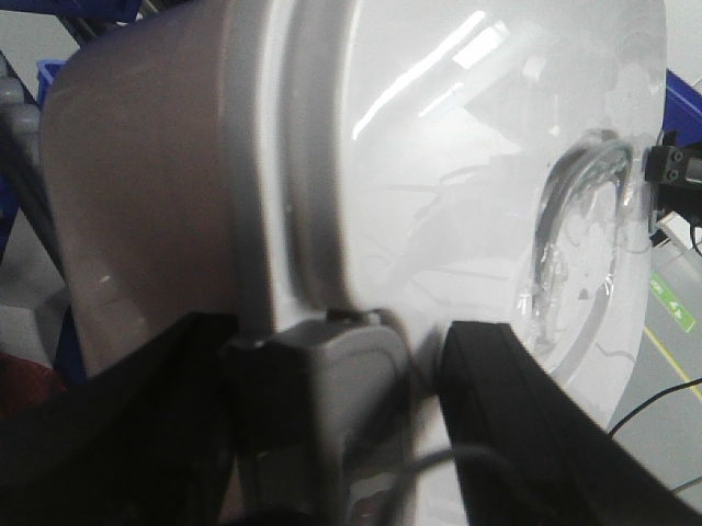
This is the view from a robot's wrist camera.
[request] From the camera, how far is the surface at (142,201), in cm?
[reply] The surface at (142,201) appears at a camera distance of 10.7 cm.
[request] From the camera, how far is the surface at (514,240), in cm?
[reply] The surface at (514,240) appears at a camera distance of 15.1 cm.
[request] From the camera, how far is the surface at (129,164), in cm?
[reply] The surface at (129,164) appears at a camera distance of 10.7 cm.
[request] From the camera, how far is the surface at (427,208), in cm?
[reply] The surface at (427,208) appears at a camera distance of 11.4 cm.
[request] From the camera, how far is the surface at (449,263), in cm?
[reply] The surface at (449,263) appears at a camera distance of 12.3 cm.
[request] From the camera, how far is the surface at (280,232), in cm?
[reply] The surface at (280,232) appears at a camera distance of 9.4 cm.
